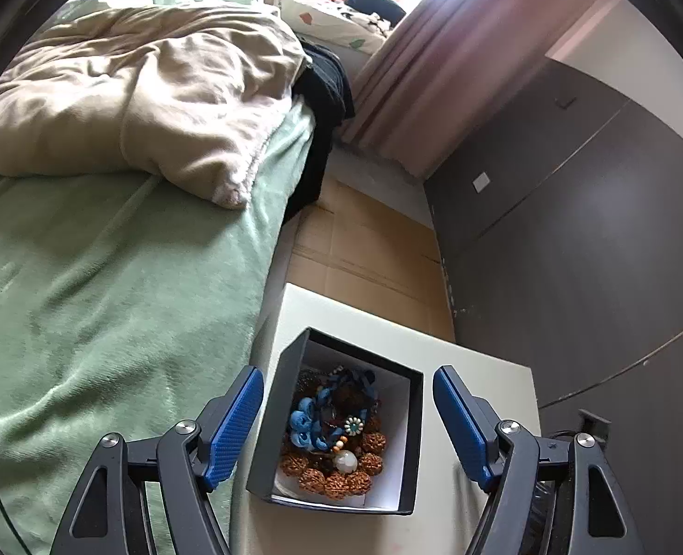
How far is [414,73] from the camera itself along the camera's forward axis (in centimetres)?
106.9

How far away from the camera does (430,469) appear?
0.745 ft

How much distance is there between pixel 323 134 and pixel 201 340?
2.093 feet

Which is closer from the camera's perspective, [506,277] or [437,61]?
[506,277]

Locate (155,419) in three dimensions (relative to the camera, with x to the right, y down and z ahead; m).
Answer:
(-0.128, 0.094, 0.147)

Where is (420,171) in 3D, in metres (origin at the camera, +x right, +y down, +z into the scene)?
(0.449, -0.618, 1.525)

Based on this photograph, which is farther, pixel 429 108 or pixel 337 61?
pixel 429 108

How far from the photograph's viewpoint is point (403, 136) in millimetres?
1378

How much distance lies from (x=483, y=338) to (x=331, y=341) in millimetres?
903

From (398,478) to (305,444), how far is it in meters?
0.08

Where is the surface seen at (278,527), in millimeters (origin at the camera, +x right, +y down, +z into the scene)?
(-46, 177, 142)

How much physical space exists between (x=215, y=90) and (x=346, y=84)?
0.78 m

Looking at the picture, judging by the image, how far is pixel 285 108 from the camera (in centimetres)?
43.9

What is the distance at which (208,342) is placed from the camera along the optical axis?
0.20 meters

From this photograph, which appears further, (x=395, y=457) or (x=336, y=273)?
(x=336, y=273)

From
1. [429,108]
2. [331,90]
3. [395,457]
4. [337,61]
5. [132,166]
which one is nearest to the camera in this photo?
[395,457]

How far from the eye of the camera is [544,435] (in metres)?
0.56

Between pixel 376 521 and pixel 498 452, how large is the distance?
7.43 inches

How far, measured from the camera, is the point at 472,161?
1.28 metres

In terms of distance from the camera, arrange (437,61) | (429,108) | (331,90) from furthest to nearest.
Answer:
1. (429,108)
2. (437,61)
3. (331,90)

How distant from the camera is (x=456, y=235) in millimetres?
1251

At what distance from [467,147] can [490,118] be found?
0.733 ft

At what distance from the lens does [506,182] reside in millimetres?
1029
